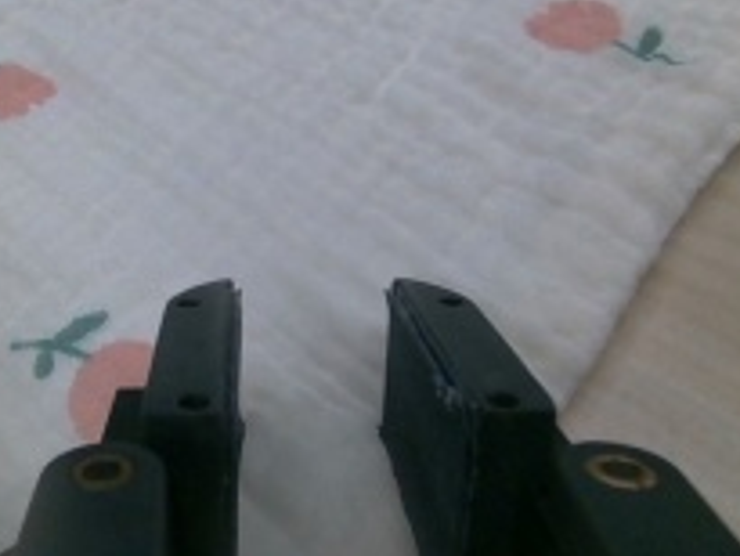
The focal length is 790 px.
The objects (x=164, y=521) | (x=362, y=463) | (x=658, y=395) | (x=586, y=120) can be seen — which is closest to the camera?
(x=164, y=521)

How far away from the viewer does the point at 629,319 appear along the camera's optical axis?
0.118 m

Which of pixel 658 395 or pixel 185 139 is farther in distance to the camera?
pixel 185 139

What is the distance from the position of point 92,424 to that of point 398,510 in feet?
0.137

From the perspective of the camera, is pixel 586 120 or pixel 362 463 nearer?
pixel 362 463

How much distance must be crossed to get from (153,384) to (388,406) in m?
0.030

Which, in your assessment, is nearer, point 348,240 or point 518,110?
point 348,240

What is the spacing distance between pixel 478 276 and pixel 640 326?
0.026 m

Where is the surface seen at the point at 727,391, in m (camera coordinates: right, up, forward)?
(0.046, -0.015, 0.112)

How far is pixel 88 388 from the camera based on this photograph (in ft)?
0.338

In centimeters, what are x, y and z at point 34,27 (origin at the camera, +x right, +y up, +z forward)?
(-7.4, 5.6, 16.5)

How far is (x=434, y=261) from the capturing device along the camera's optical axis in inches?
4.15

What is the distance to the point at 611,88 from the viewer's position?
0.137 m

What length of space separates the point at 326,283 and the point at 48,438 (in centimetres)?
4.3

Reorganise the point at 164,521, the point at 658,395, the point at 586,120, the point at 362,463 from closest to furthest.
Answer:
the point at 164,521
the point at 362,463
the point at 658,395
the point at 586,120

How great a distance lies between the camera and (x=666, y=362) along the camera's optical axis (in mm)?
114

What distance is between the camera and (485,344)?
0.082 m

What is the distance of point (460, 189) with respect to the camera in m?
0.127

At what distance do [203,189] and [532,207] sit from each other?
2.02 inches

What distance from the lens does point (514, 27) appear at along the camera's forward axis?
0.478 feet

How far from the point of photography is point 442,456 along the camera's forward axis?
7.7 centimetres

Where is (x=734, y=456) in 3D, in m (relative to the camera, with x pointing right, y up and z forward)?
(0.046, -0.023, 0.107)
